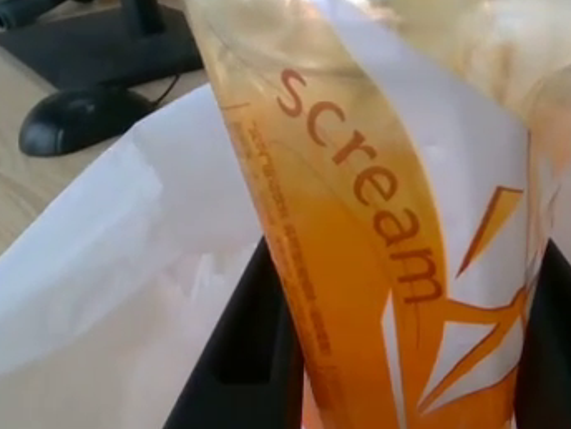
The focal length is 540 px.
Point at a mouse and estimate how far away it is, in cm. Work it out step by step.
Location: (88, 115)
Opposite edges: (18, 137), (142, 96)
Size in the image = √((142 - 18)² + (137 - 96)²) = 131 px
Real size ≈ 8.5 cm
Depth = focal length × real size / size in the image = 540 × 8.5 / 131 = 35.0 cm
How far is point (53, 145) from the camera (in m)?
0.340
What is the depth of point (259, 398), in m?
0.076
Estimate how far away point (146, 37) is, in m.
0.498
